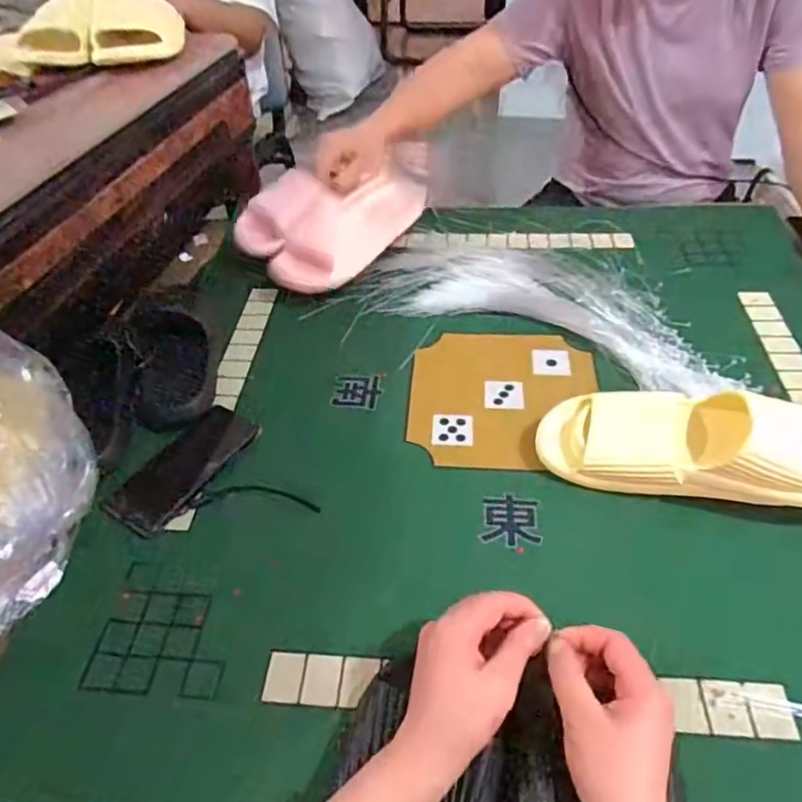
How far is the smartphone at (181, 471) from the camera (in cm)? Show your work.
Opposite edges: (124, 525), (246, 419)
Physical size across the view ~ 16.8 cm
Apparent size = sqrt((246 - 124)**2 + (525 - 419)**2) = 162 px
Focal length ~ 620 px
Distance from the camera = focal length * physical size / apparent size = 620 * 16.8 / 162 = 64.3 cm
